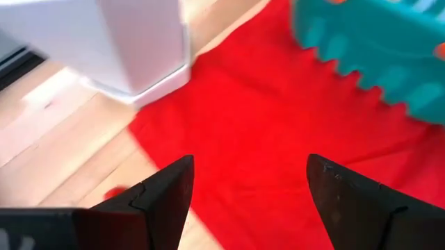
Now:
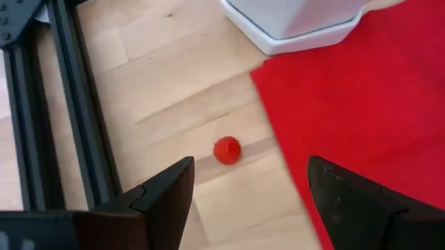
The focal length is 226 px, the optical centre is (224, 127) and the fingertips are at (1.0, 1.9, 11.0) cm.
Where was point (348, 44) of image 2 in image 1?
[195, 82]
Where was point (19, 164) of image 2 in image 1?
out of view
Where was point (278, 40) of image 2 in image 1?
[137, 95]
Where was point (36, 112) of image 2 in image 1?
out of view
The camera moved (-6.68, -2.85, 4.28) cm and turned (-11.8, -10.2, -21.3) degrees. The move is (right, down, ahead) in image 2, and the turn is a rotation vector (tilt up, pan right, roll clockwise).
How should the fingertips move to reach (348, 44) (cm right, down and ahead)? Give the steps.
Match in image 1: (195, 82)
Lens distortion: small
Without the rotation = (195, 82) rotated by (11.8, 10.2, 21.3) degrees = (263, 31)
Parallax in x = 263 - 348 = -85 px
Pixels from centre = 263 - 224 = 39 px
Depth = (focal length * move right - pixels from centre * move ahead) / parallax = (226 * (-6.68) - 39 * 4.28) / (-85) = (-1509.68 - 166.92) / (-85) = -1676.6 / (-85) = 19.7 cm
Right of the camera: about 10.9 cm
Down from the camera: about -7.4 cm
Offset = (right, down, depth) - fingertips = (10.9, -7.4, 19.7) - (1.0, 1.9, 11.0) = (9.9, -9.3, 8.7) cm
If I closed now, would that point be between the fingertips? no
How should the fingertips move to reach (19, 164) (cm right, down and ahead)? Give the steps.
Match in image 1: out of view, so can't triangulate
Depth: about 18.0 cm
Right of the camera: about -16.5 cm
Down from the camera: about 3.0 cm
Offset = (right, down, depth) - fingertips = (-16.5, 3.0, 18.0) - (1.0, 1.9, 11.0) = (-17.5, 1.1, 7.0) cm
If I closed now, would that point be between the fingertips? no
